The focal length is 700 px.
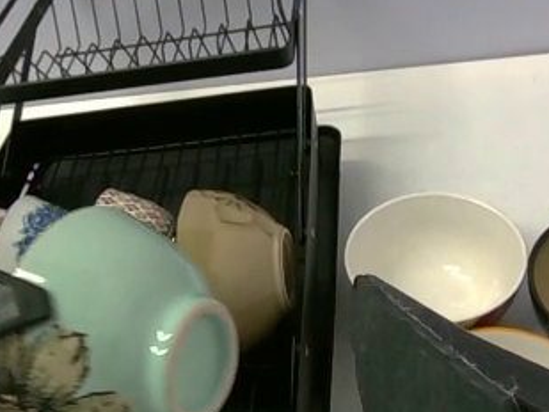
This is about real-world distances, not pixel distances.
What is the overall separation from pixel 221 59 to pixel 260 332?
0.704ft

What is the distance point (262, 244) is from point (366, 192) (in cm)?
21.9

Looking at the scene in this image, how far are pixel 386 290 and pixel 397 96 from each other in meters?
0.602

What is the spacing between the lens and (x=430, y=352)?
0.103 meters

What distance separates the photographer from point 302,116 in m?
0.534

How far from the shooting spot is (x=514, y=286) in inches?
18.10

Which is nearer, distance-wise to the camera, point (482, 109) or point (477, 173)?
point (477, 173)

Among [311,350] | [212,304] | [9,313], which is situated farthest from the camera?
[311,350]

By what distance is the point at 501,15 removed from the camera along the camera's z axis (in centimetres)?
69.6

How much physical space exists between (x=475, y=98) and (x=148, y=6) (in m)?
0.335

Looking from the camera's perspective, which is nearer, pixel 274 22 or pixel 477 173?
pixel 477 173

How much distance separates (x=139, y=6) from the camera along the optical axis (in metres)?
0.712

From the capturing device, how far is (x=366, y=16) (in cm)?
71.0

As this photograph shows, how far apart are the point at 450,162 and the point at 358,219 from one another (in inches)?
3.93

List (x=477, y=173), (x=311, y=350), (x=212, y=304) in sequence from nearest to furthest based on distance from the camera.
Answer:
(x=212, y=304) < (x=311, y=350) < (x=477, y=173)

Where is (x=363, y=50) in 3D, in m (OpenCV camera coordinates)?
(0.089, -0.160, 0.737)

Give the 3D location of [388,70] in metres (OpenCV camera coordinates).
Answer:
(0.115, -0.141, 0.748)

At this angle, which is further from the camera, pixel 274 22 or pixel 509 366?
pixel 274 22

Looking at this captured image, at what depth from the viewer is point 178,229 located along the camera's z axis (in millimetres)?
420

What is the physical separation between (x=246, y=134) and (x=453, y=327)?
0.533m

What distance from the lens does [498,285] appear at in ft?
1.616

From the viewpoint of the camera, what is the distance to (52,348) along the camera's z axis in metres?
0.258

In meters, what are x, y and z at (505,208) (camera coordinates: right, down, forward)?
(0.181, 0.002, 0.586)
